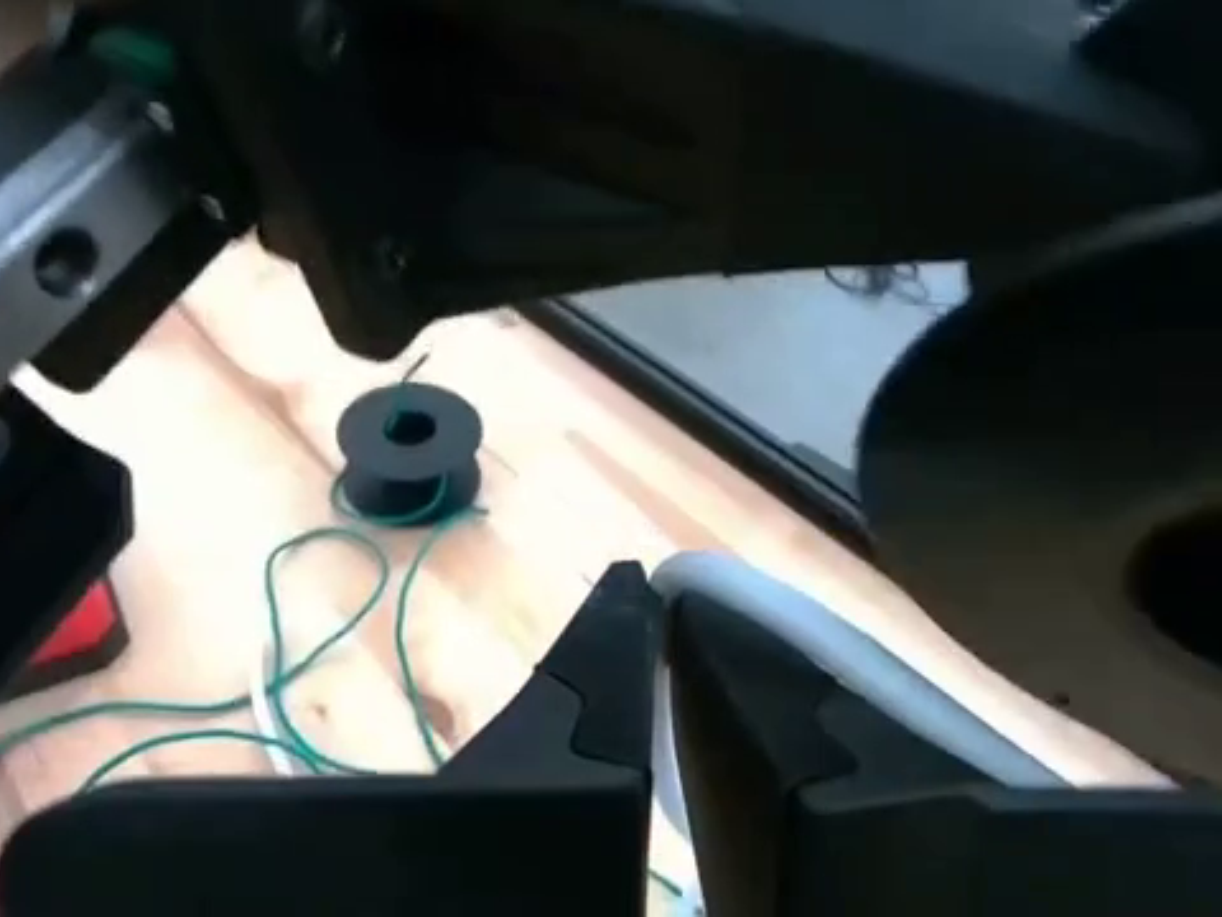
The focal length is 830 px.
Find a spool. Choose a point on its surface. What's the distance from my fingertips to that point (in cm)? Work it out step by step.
Where the fingertips would meet: at (664, 603), depth ≈ 10.9 cm
Spool: at (408, 429), depth ≈ 39.8 cm
Forward = object depth - fingertip depth = 39.8 - 10.9 = 28.9 cm
Right of the fingertips ≈ -9.6 cm
Down from the fingertips ≈ -3.5 cm
Straight-line distance = sqrt(forward^2 + right^2 + down^2) = sqrt(28.9^2 + (-9.6)^2 + (-3.5)^2) = 30.7 cm
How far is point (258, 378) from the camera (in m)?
0.462
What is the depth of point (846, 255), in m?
0.079
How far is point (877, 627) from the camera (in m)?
0.387
